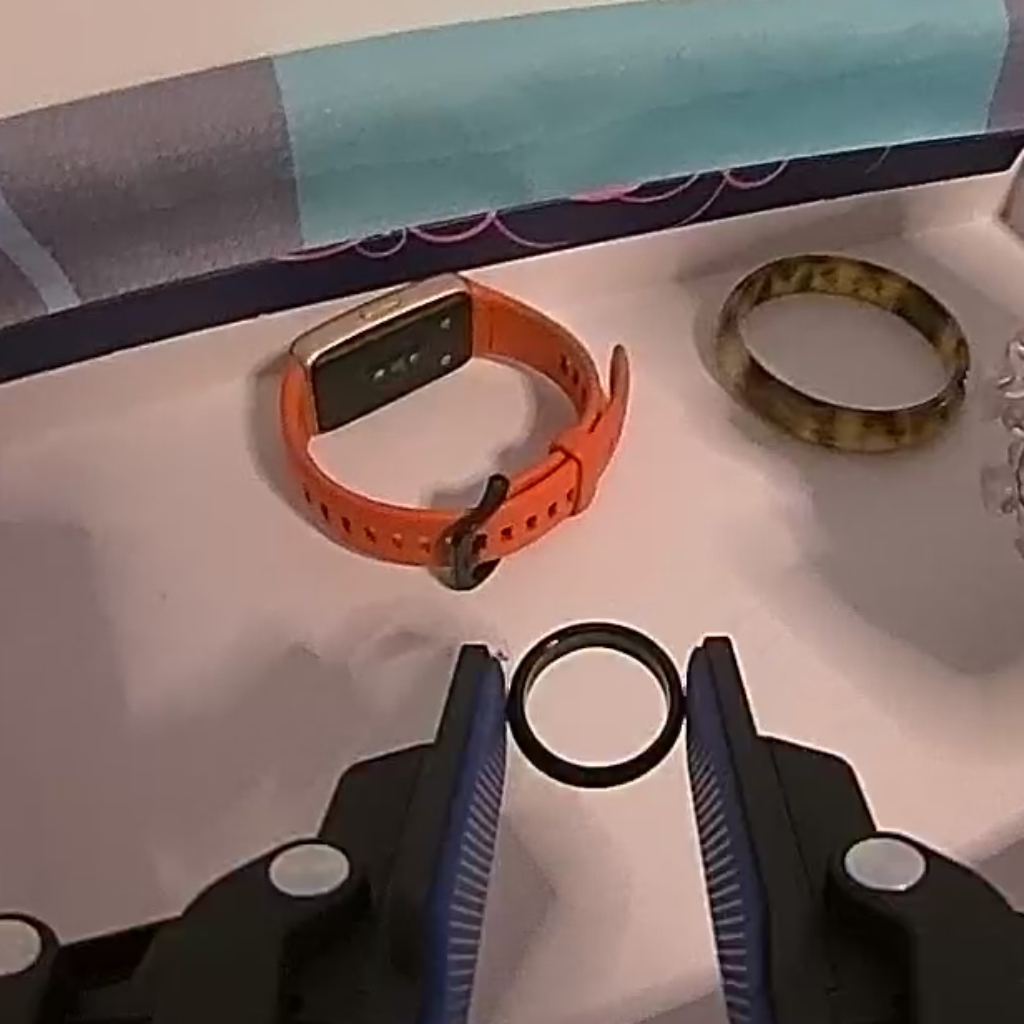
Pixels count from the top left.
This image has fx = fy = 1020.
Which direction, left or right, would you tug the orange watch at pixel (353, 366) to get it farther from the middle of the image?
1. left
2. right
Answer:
1. left
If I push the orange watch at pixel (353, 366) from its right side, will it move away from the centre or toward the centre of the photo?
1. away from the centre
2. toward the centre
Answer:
1. away from the centre
